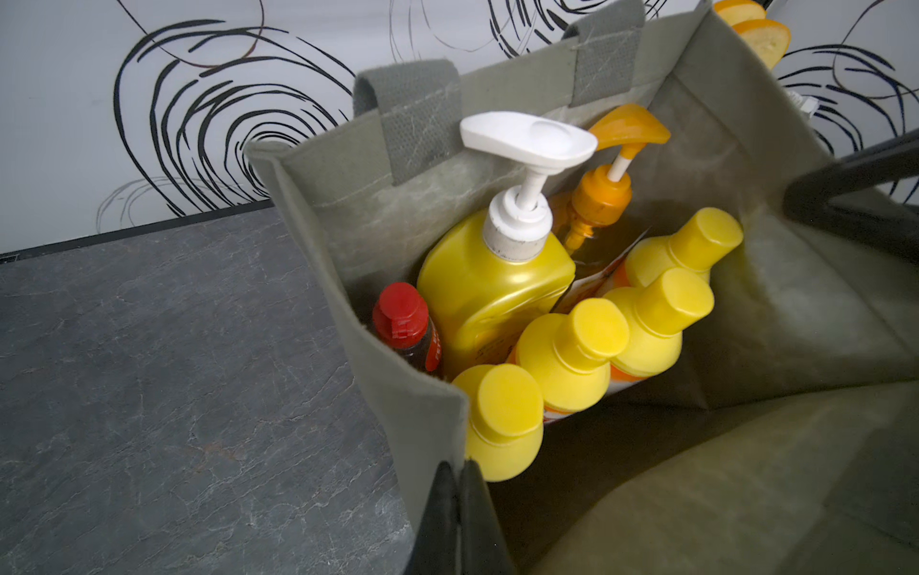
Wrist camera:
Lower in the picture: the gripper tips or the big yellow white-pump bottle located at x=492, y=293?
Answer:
the gripper tips
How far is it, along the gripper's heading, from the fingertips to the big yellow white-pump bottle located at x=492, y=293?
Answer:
~101 mm
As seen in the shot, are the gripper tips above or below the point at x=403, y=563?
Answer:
above
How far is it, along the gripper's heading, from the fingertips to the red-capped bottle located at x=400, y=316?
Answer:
~77 mm
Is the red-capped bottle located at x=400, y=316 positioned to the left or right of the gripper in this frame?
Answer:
left
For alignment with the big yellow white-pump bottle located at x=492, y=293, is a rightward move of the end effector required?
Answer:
yes
